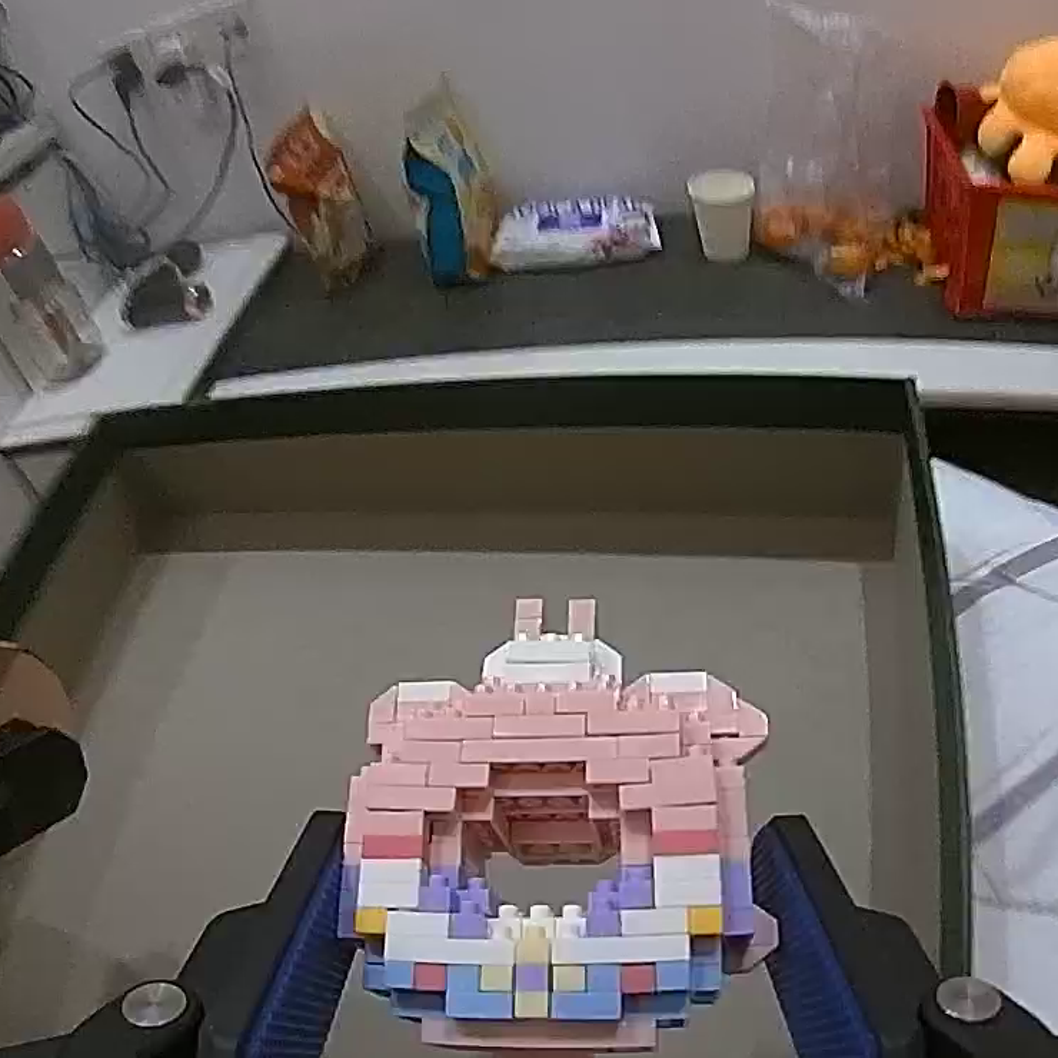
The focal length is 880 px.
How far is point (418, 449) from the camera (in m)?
0.278
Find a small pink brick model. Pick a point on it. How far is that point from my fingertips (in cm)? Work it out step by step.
Where the fingertips would meet: pixel (561, 857), depth ~ 12.9 cm
Small pink brick model: pixel (551, 759), depth ~ 10.7 cm
Ahead = object depth - fingertip depth = 10.7 - 12.9 = -2.2 cm
Right of the fingertips ~ -0.1 cm
Down from the fingertips ~ -1.9 cm
Straight-line distance = sqrt(ahead**2 + right**2 + down**2) = sqrt((-2.2)**2 + (-0.1)**2 + (-1.9)**2) = 2.9 cm
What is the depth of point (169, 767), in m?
0.259
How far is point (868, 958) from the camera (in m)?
0.083
